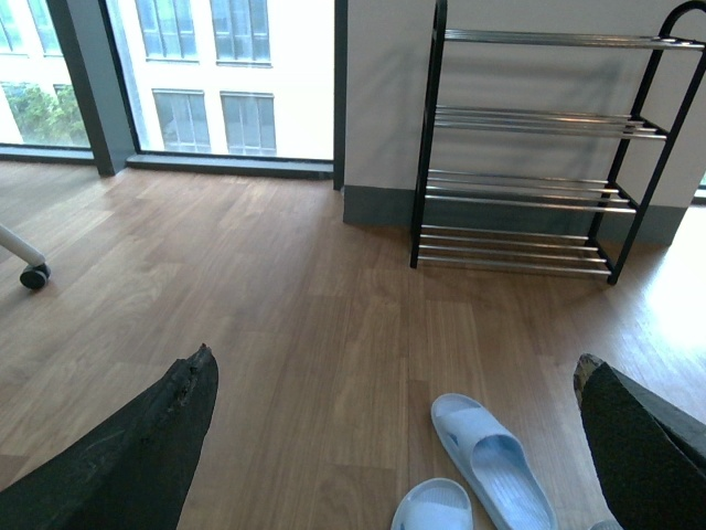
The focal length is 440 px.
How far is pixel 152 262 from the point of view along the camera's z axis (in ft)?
3.70

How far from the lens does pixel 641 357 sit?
822 mm

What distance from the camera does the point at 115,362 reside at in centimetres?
81.2

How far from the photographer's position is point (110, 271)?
1090mm

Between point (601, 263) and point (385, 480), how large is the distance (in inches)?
31.96

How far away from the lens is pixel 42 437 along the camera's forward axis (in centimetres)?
67.4

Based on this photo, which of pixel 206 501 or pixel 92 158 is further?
pixel 92 158

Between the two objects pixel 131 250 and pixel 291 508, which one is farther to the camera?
pixel 131 250

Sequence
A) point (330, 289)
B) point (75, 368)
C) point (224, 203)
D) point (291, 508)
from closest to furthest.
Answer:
point (291, 508) → point (75, 368) → point (330, 289) → point (224, 203)

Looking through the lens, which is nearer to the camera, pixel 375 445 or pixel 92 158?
pixel 375 445

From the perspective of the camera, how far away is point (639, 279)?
3.400ft

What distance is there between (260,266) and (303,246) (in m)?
0.14

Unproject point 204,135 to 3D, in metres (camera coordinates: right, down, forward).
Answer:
(-0.634, -0.583, 1.881)

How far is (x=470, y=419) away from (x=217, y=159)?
1.46m

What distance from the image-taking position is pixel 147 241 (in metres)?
1.22

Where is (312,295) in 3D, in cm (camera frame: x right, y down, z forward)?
(-9.0, 5.4, 99.7)

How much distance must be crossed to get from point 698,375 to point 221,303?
94.0 cm

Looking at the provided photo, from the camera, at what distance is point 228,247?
46.92 inches

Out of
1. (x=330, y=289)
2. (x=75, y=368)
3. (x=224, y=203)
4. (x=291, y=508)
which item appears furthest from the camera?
(x=224, y=203)

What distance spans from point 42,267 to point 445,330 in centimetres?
94.9

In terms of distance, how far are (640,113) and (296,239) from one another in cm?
91.1

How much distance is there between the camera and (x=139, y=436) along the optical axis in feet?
0.23

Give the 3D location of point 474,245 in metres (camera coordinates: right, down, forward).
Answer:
(0.330, -0.069, 1.188)
